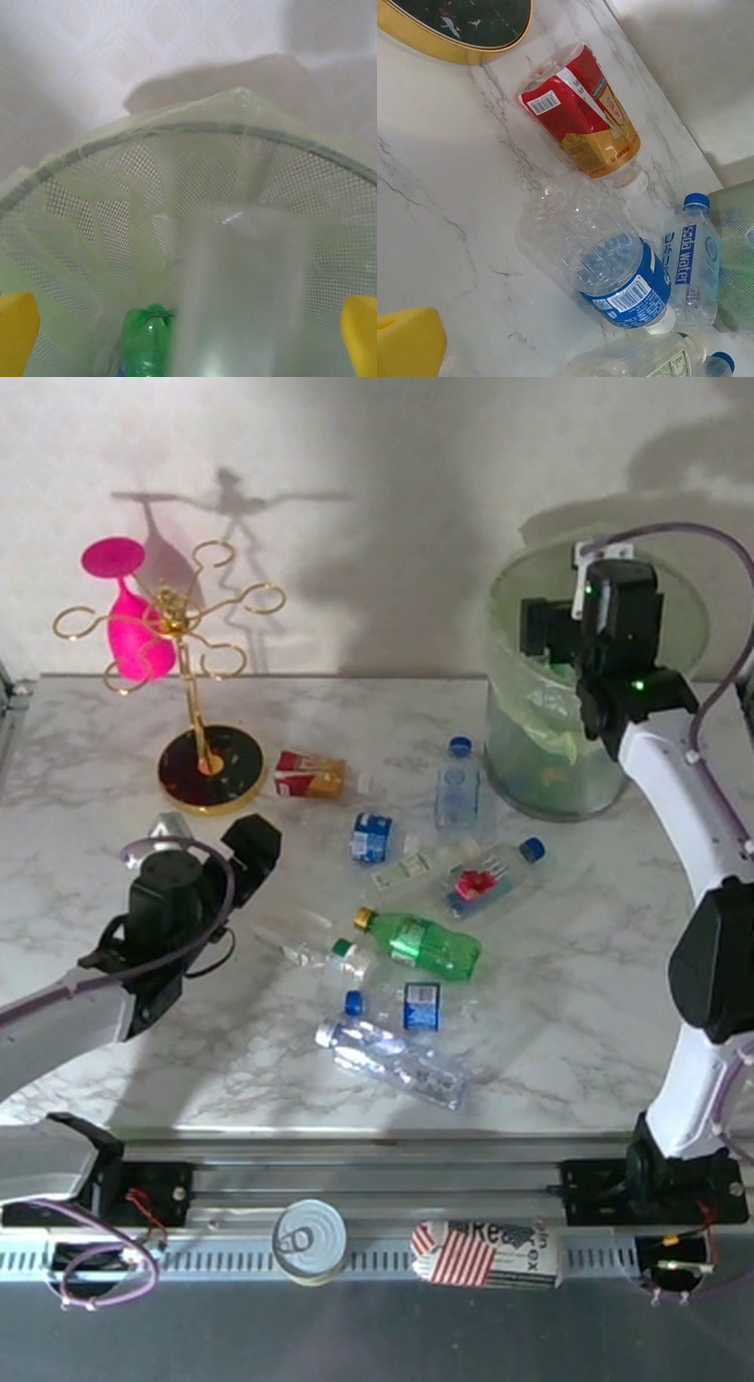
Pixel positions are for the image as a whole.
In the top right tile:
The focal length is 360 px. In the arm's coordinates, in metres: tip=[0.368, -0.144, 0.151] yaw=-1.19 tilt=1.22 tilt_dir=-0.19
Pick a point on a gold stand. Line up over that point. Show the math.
Gold stand: pixel (448, 22)
Going straight down, the gripper lands at: (381, 341)
Gap right in the picture ≈ -0.019 m, after correcting for the viewing angle (in raw pixels, the point is right of the landing spot)
Gap up in the picture ≈ 0.180 m
Picture right, in the arm's axes = (cos(yaw), sin(yaw)) = (cos(-1.19), sin(-1.19)) = (0.372, -0.928)
Picture up, in the arm's axes = (-sin(yaw), cos(yaw)) = (0.928, 0.372)
Move = gap right × picture right + gap up × picture up = -0.019 × (0.372, -0.928) + 0.180 × (0.928, 0.372) = (0.160, 0.085) m
Goal = tip + move = (0.368, -0.144) + (0.160, 0.085) = (0.528, -0.059) m
Length of the move = √(0.160² + 0.085²) = 0.181 m
Lined up before moving (within 0.02 m)? 0.181 ≥ 0.02, so no
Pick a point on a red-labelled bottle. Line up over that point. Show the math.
Red-labelled bottle: pixel (579, 113)
Going straight down, the gripper lands at: (381, 341)
Gap right in the picture ≈ 0.073 m
Gap up in the picture ≈ 0.161 m
Picture right, in the arm's axes = (cos(yaw), sin(yaw)) = (cos(-1.19), sin(-1.19)) = (0.372, -0.928)
Picture up, in the arm's axes = (-sin(yaw), cos(yaw)) = (0.928, 0.372)
Move = gap right × picture right + gap up × picture up = 0.073 × (0.372, -0.928) + 0.161 × (0.928, 0.372) = (0.177, -0.008) m
Goal = tip + move = (0.368, -0.144) + (0.177, -0.008) = (0.545, -0.152) m
Length of the move = √(0.177² + (-0.008)²) = 0.177 m
Lined up before moving (within 0.02 m)? 0.177 ≥ 0.02, so no
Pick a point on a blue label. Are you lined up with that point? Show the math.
Blue label: pixel (643, 299)
Going straight down, the gripper lands at: (381, 341)
Gap right in the picture ≈ 0.145 m
Gap up in the picture ≈ 0.037 m
Picture right, in the arm's axes = (cos(yaw), sin(yaw)) = (cos(-1.19), sin(-1.19)) = (0.372, -0.928)
Picture up, in the arm's axes = (-sin(yaw), cos(yaw)) = (0.928, 0.372)
Move = gap right × picture right + gap up × picture up = 0.145 × (0.372, -0.928) + 0.037 × (0.928, 0.372) = (0.088, -0.121) m
Goal = tip + move = (0.368, -0.144) + (0.088, -0.121) = (0.456, -0.265) m
Length of the move = √(0.088² + (-0.121)²) = 0.150 m
Lined up (within 0.02 m)? 0.150 ≥ 0.02, so no
